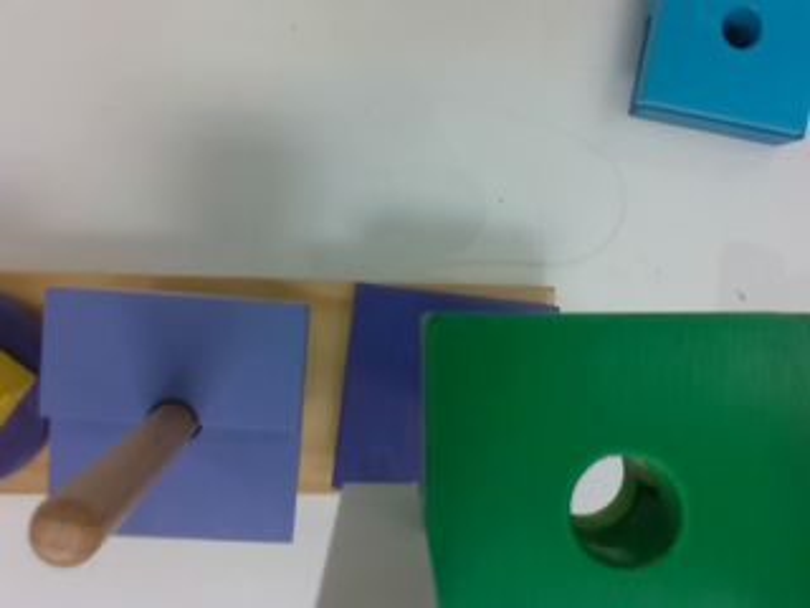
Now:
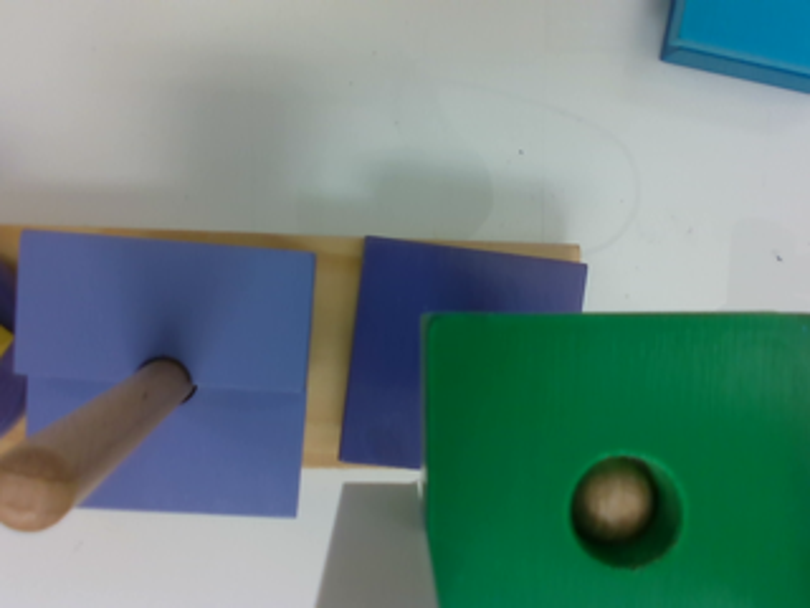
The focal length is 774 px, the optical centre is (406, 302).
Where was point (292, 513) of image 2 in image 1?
[288, 538]
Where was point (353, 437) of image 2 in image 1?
[346, 464]
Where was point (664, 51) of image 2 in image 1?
[632, 108]
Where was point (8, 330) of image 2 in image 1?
[31, 371]
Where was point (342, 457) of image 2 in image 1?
[336, 484]
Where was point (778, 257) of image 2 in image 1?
[740, 294]
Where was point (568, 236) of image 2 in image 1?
[544, 279]
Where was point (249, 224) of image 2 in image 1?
[250, 268]
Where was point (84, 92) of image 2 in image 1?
[99, 148]
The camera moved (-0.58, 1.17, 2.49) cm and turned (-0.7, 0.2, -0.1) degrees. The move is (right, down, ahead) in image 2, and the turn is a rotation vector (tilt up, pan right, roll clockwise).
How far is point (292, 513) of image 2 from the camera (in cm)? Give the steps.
Match in image 1: (288, 538)
Lens distortion: small
Corrected for the turn = (288, 538) rotated by (0.7, -0.2, 0.1) degrees = (285, 528)
Parallax in y = 528 - 513 = 15 px
Pixels from centre = 528 - 302 = 226 px
Depth = (focal length × move down - pixels from centre × move ahead) / parallax = (774 × 1.17 - 226 × 2.49) / 15 = (905.58 - 562.74) / 15 = 342.84 / 15 = 22.9 cm
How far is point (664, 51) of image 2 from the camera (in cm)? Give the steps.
Match in image 1: (632, 108)
Lens distortion: small
Corrected for the turn = (632, 108) rotated by (0.7, -0.2, 0.1) degrees = (630, 99)
Parallax in y = 99 - 51 = 48 px
Pixels from centre = 99 - 302 = -203 px
Depth = (focal length × move down - pixels from centre × move ahead) / parallax = (774 × 1.17 - (-203) × 2.49) / 48 = (905.58 - (-505.47)) / 48 = 1411.05 / 48 = 29.4 cm
